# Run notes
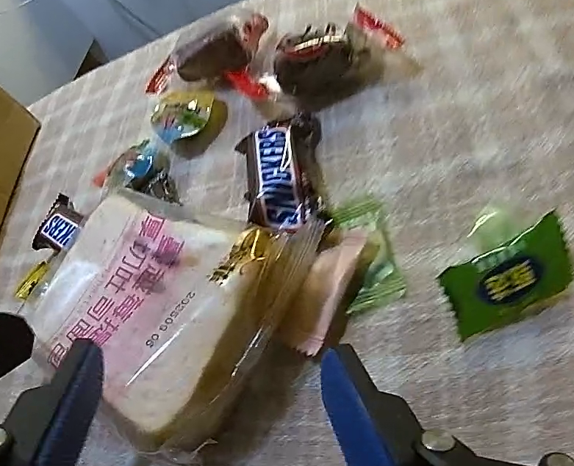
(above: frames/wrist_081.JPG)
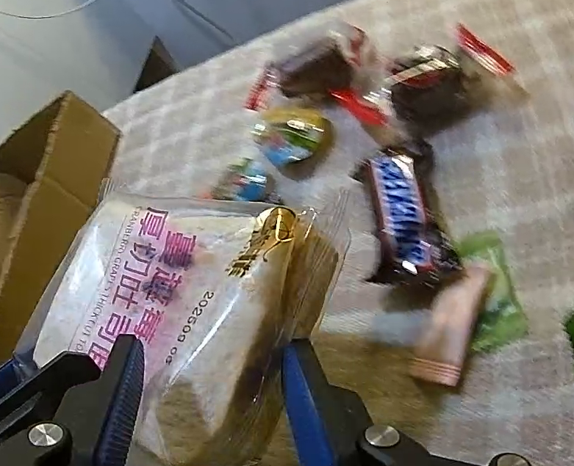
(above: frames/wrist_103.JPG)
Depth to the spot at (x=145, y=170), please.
33.7 centimetres.
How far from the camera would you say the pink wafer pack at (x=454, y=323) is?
16.1 centimetres.
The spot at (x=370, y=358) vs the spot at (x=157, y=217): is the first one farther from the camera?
Yes.
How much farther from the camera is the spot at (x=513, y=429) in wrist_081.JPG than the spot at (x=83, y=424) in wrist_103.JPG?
4.1 centimetres.
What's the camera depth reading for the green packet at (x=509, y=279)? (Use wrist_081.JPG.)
13.0 centimetres.
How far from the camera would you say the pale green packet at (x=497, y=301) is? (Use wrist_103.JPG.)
16.2 centimetres.
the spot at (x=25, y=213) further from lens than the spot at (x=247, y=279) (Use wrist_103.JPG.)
Yes.
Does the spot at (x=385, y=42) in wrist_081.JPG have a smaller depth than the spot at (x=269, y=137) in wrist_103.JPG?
Yes.
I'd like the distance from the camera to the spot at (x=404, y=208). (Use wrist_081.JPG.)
17.6 centimetres.
